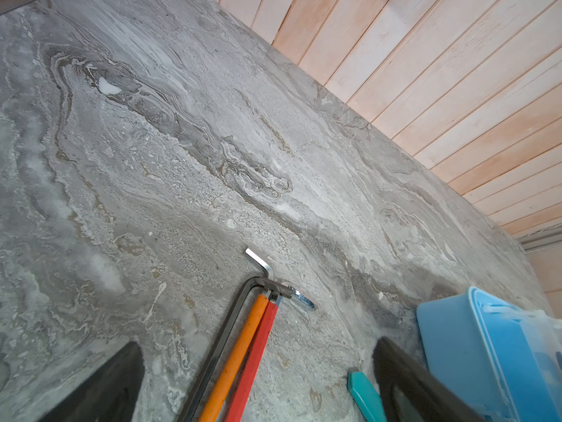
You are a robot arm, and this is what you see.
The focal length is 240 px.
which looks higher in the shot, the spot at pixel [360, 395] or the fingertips the fingertips
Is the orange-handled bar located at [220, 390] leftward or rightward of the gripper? left
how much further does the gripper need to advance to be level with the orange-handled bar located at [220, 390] 4.0 cm
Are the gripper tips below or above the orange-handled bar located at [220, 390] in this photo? above
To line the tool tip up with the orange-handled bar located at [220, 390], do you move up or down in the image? down
